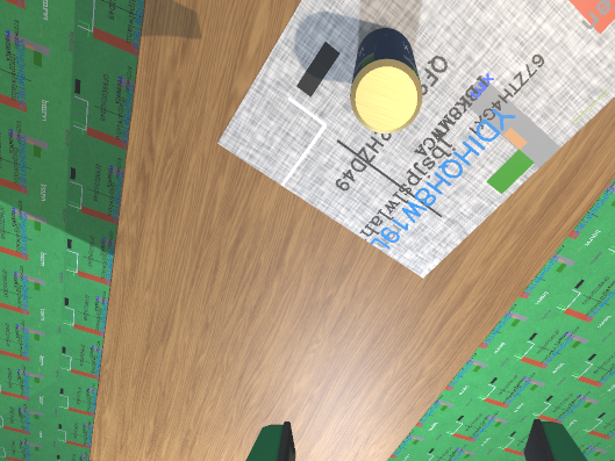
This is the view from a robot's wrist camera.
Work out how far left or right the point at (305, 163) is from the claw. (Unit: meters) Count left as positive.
0.080

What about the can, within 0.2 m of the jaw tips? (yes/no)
no

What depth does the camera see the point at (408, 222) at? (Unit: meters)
0.556

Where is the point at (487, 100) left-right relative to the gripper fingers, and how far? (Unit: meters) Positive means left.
-0.108

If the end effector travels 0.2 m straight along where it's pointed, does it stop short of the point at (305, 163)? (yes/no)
yes

